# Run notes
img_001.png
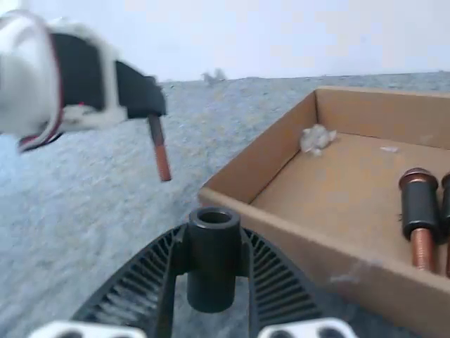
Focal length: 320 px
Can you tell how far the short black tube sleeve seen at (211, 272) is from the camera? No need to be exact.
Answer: 117 millimetres.
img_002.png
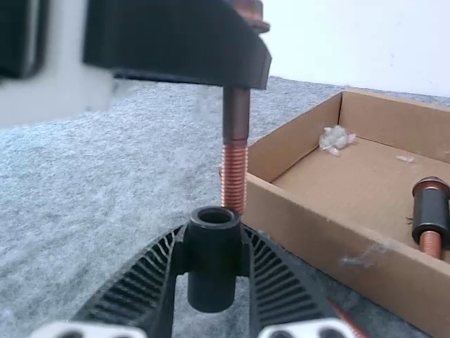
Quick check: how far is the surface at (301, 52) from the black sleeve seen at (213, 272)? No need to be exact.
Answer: 392 millimetres.
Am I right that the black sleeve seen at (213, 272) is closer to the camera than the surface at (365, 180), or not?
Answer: Yes.
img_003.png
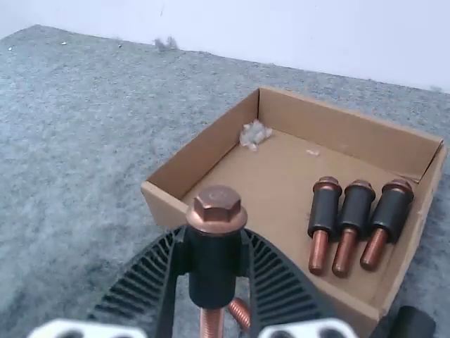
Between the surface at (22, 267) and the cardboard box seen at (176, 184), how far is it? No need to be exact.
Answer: 127 millimetres.
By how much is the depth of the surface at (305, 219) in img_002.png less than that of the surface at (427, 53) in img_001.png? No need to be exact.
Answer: 181 millimetres.
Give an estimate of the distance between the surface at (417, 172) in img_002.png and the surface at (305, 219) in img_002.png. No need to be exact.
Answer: 137 millimetres.
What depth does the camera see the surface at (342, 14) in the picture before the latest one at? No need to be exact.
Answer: 382 millimetres.
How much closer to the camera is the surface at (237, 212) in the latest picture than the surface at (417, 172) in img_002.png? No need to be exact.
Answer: 134 millimetres.
